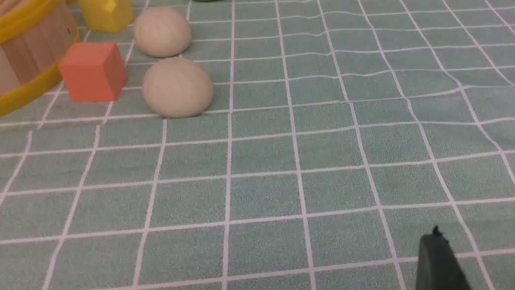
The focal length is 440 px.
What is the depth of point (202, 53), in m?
0.424
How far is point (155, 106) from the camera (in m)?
0.344
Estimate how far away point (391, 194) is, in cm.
29.0
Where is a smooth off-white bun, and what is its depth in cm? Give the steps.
Position in the image: (176, 82)
Endpoints: (142, 87), (212, 87)
Apparent size = 212 - 142 = 70 px
Actual size ~ 5.3 cm
Depth = focal length * actual size / apparent size = 440 * 5.3 / 70 = 33.3 cm
